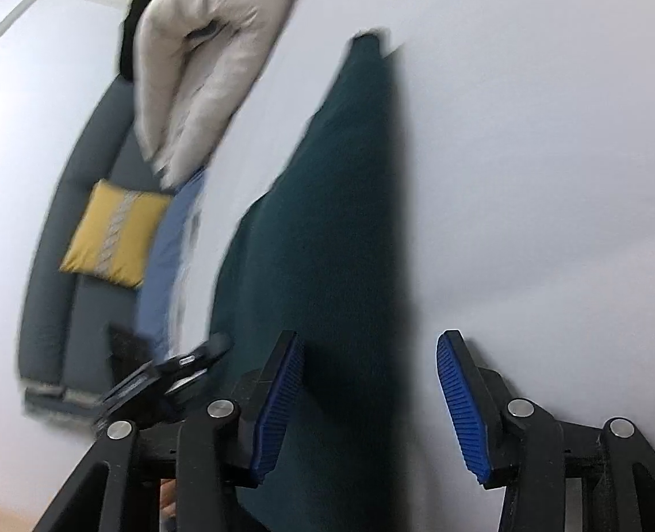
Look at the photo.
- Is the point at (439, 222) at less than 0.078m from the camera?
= No
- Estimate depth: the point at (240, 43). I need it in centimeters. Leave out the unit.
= 67.2
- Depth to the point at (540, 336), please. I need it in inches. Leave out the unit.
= 4.1
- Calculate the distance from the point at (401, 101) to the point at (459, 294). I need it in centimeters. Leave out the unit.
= 13.4
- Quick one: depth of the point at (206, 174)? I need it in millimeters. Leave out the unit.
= 1091
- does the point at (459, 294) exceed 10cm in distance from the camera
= Yes
